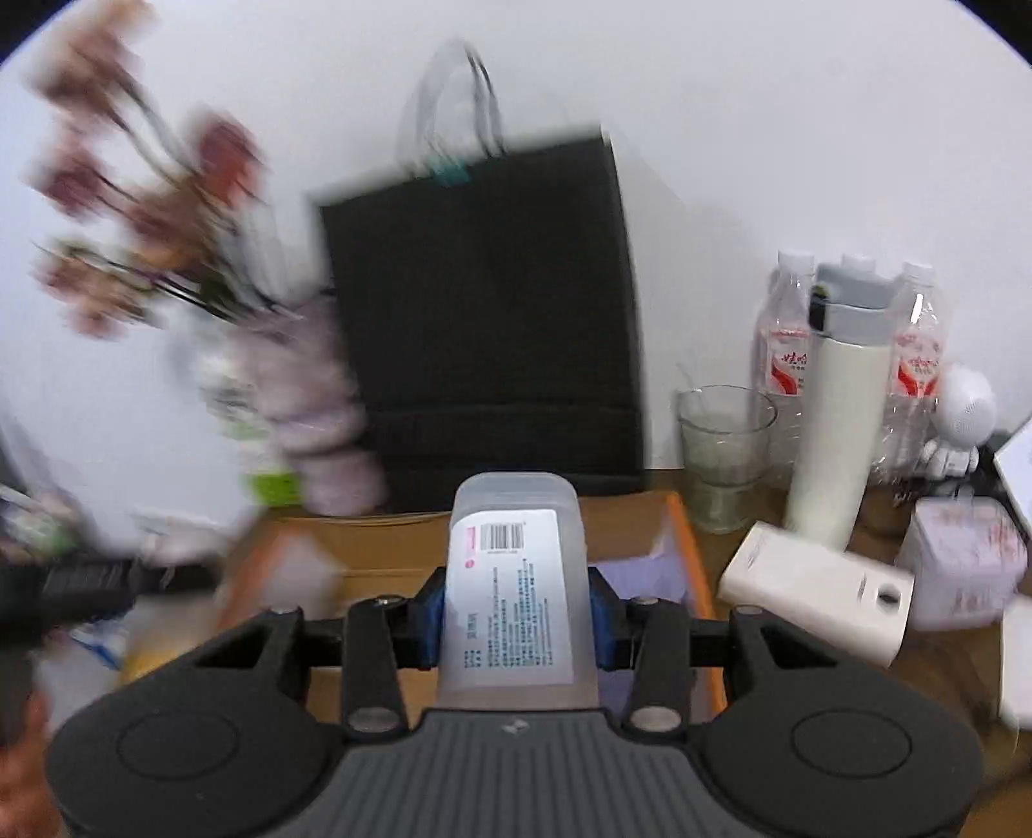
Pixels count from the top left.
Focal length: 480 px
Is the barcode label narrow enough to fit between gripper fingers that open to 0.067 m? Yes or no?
Yes.
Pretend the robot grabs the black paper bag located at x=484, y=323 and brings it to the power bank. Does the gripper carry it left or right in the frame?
Right.
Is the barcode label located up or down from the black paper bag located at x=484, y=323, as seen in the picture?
Down.
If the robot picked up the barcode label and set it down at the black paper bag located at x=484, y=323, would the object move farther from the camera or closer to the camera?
Farther.
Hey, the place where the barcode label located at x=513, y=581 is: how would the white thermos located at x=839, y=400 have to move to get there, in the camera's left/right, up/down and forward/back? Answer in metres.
Left by 0.217 m, down by 0.072 m and back by 0.152 m.
